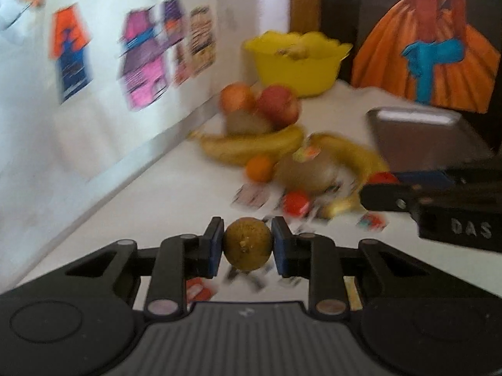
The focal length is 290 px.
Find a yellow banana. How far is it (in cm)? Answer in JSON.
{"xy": [235, 150], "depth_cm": 34.1}
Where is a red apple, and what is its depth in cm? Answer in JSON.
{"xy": [278, 103], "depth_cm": 41.8}
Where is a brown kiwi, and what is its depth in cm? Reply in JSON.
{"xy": [310, 170], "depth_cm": 27.7}
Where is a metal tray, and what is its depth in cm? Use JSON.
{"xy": [414, 138], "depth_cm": 42.1}
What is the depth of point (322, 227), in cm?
26.1
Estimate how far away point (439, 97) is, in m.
0.860
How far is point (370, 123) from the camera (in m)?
0.461
